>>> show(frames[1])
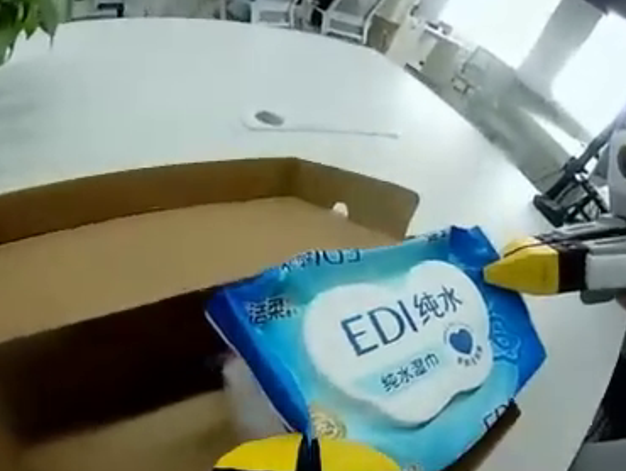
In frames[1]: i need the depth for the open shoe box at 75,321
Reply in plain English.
The distance between the lens and the open shoe box at 75,321 is 134 mm.
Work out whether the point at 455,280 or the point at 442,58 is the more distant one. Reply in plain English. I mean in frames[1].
Between the point at 455,280 and the point at 442,58, the one lying at greater depth is the point at 442,58.
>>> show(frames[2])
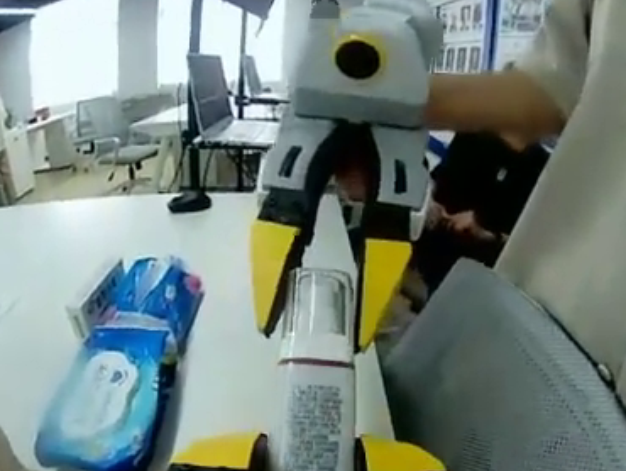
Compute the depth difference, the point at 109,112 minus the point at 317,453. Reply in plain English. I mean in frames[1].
The extra depth of the point at 109,112 over the point at 317,453 is 306 mm.
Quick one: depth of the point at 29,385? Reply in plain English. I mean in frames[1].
The estimated depth of the point at 29,385 from the camera is 133 mm.
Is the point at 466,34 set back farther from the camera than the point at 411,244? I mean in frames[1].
Yep
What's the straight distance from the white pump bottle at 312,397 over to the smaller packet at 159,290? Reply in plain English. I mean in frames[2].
A string stretched from the white pump bottle at 312,397 to the smaller packet at 159,290 would measure 342 mm.
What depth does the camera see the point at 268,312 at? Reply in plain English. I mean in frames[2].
The depth at the point at 268,312 is 136 mm.
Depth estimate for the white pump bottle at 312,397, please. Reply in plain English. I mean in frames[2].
The camera is separated from the white pump bottle at 312,397 by 105 mm.
